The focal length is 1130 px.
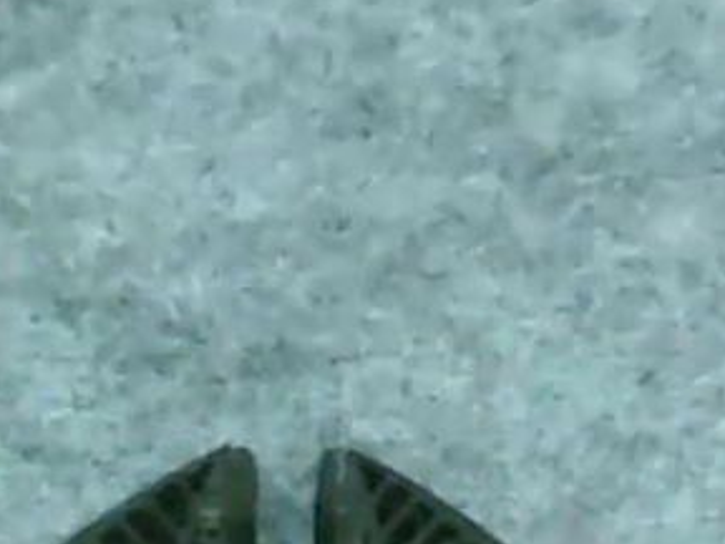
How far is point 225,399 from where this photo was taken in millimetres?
118

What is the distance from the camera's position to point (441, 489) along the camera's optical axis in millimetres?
124

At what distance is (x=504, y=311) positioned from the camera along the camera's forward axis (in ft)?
0.40

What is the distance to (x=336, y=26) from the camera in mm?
115

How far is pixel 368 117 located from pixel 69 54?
31mm

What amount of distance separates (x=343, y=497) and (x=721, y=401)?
45mm

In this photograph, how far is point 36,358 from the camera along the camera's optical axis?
0.377 feet

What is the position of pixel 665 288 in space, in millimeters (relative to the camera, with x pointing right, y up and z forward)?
(33, -2, 123)

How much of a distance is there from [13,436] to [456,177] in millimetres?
53

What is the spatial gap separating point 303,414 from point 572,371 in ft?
0.10

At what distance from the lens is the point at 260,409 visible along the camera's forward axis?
11.9 centimetres

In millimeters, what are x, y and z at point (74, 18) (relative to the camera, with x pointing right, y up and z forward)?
(-28, 25, 111)

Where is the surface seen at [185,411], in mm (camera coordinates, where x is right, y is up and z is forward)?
(-19, -15, 118)

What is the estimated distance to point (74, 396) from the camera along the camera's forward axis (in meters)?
0.12

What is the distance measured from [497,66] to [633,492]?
0.05 m

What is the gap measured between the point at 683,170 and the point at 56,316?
0.07 m

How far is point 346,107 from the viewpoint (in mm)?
116

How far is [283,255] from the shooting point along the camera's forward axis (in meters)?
0.12
